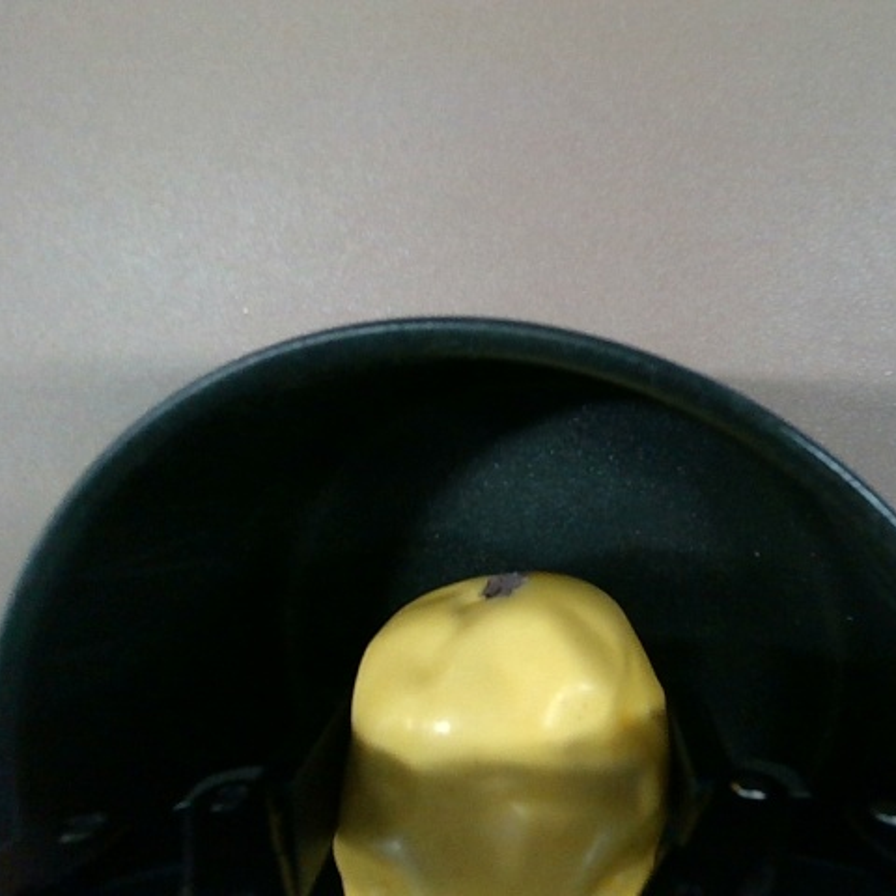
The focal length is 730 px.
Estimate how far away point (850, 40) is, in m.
0.162
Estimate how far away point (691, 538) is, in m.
0.172
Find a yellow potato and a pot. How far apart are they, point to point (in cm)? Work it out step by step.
Yellow potato: at (506, 719), depth: about 13.0 cm
Pot: at (514, 348), depth: about 10.0 cm
Difference across the image: about 6.3 cm
Depth difference = 13.0 - 10.0 = 3.0 cm
Distance = sqrt(difference across the image^2 + depth difference^2) = sqrt(6.3^2 + 3.0^2) = 7.0 cm
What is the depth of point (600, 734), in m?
0.129
